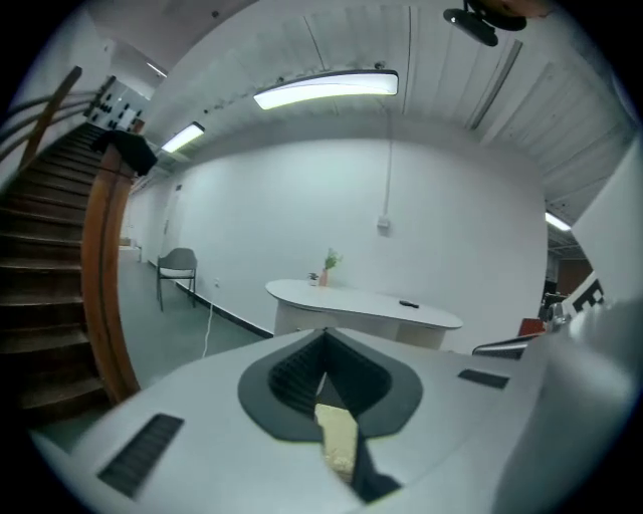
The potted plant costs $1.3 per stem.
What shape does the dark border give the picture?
Roughly circular, like a fisheye view
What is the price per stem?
$1.3
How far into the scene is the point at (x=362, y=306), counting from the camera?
0.76 metres or so.
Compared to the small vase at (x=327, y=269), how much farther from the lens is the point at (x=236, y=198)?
My estimate is 0.50 metres.
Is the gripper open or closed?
I can't tell for sure, because the gripper's fingers aren't clearly visible.
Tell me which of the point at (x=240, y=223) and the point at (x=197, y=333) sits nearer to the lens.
The point at (x=197, y=333) is closer.
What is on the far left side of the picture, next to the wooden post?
A staircase
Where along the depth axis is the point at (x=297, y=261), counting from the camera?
It's roughly 1.34 metres from the lens.
